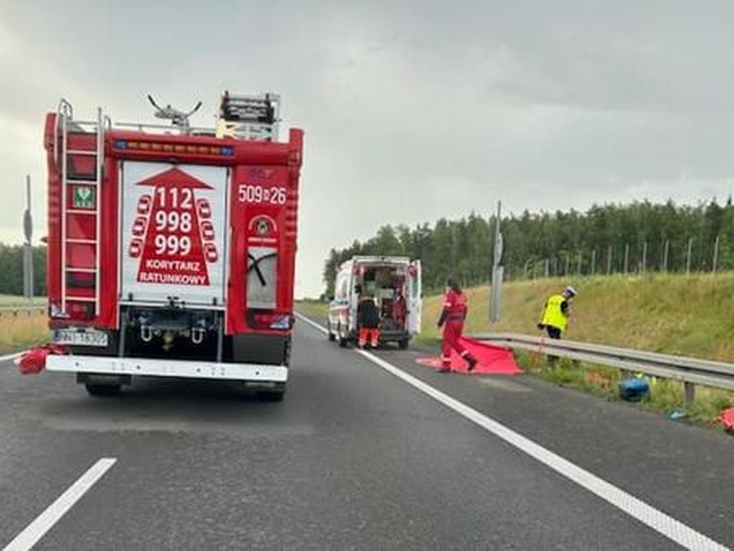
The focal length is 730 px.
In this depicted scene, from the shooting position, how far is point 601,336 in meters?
27.0

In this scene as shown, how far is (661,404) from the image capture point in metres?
9.94

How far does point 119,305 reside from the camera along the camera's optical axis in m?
7.71

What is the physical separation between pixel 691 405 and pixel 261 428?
5.43m

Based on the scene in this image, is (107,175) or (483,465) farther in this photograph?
(107,175)

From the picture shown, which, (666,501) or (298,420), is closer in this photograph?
(666,501)

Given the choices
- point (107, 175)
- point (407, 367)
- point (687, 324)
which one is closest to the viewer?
point (107, 175)

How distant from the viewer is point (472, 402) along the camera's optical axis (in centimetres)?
966

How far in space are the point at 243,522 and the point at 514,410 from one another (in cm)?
539

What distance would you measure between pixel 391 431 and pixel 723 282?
20.8 metres

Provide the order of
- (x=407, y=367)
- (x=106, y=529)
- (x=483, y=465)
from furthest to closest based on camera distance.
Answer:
1. (x=407, y=367)
2. (x=483, y=465)
3. (x=106, y=529)

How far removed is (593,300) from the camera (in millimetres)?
31399

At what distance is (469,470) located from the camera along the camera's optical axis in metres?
5.85

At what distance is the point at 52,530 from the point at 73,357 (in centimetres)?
378

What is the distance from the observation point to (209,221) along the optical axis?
7.92 m

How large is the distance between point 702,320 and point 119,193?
832 inches

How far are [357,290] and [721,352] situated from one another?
1011 centimetres

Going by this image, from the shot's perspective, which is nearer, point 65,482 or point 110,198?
point 65,482

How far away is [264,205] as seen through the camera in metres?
7.89

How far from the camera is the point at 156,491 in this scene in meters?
4.90

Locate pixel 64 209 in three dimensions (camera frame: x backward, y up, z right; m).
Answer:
(-7.48, 0.69, -3.17)

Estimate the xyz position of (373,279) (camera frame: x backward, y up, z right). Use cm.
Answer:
(-2228, -12, 18)

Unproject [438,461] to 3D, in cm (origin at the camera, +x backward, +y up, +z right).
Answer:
(-615, -154, 59)
